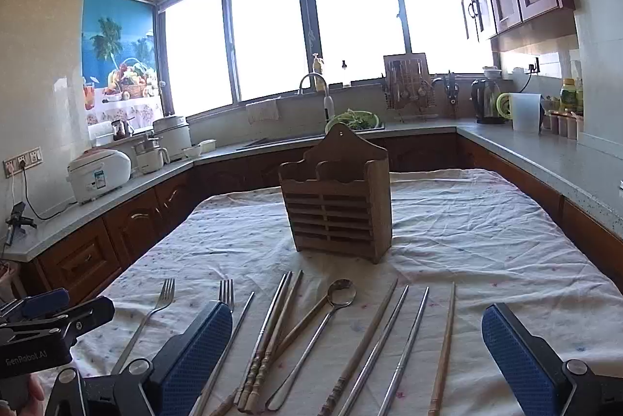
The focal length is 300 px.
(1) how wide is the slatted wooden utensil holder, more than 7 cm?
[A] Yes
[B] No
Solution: A
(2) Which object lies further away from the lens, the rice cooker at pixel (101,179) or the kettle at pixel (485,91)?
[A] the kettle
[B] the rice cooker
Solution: A
